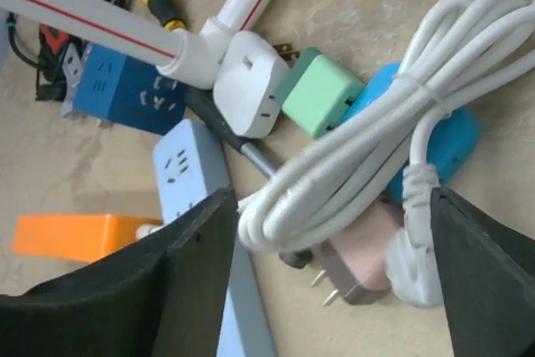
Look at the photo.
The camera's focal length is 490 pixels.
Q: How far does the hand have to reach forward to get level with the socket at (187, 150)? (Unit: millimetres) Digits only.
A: 124
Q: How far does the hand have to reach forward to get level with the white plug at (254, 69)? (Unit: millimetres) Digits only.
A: 150
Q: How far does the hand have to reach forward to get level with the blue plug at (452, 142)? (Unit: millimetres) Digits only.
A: 64
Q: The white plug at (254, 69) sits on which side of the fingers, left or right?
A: left
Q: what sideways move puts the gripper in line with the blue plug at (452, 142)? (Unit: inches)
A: 2.1 to the right
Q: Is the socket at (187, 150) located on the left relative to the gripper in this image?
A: Yes
